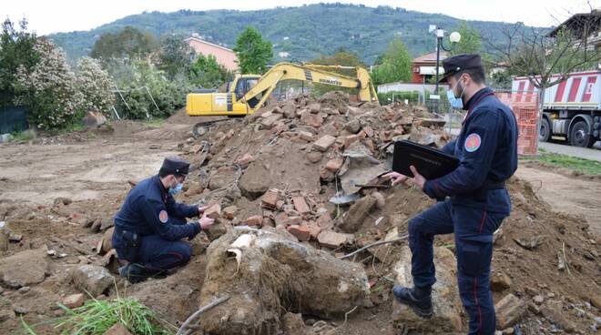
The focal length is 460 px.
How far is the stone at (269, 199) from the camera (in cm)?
627.3
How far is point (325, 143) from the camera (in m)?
7.488
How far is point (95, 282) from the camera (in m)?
3.994
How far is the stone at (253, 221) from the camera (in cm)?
574.6
